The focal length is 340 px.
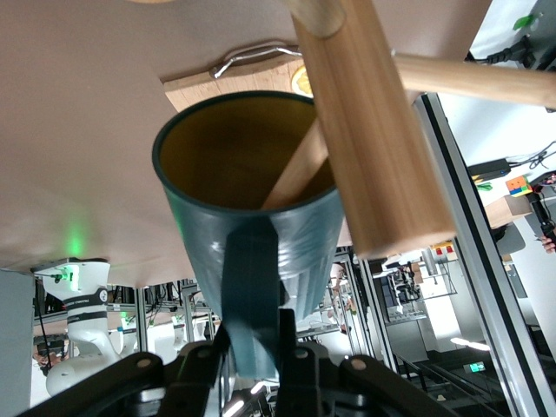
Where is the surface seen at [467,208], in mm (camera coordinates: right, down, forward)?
(267, -5, 478)

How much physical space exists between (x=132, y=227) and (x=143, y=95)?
528 millimetres

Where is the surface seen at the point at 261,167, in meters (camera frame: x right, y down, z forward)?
(-0.010, -0.023, 0.171)

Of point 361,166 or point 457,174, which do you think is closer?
point 361,166

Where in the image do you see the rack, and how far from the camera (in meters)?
[373,129], 0.081 meters

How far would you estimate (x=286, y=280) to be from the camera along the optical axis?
0.423ft

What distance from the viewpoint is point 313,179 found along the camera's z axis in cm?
11.0

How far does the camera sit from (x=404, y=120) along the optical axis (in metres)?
0.082

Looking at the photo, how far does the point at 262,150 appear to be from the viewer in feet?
0.545

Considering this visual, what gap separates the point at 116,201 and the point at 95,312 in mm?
523

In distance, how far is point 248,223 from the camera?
0.346 ft

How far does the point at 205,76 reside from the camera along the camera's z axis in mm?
406

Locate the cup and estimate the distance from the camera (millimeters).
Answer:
(253,234), 108 millimeters

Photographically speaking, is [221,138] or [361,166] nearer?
[361,166]

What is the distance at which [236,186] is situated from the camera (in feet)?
0.560

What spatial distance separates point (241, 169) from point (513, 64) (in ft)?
1.724

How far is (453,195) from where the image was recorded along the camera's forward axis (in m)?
0.487

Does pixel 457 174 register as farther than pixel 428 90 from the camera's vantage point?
Yes

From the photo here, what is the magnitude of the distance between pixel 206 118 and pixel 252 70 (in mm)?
289
